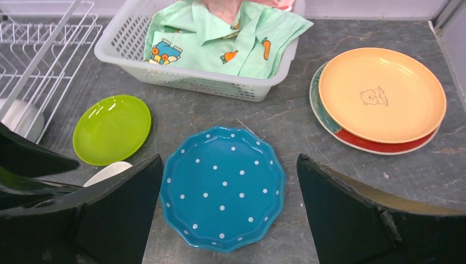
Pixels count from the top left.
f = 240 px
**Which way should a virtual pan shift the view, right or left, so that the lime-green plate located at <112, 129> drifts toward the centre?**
left

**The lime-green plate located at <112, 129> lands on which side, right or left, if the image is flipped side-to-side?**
right

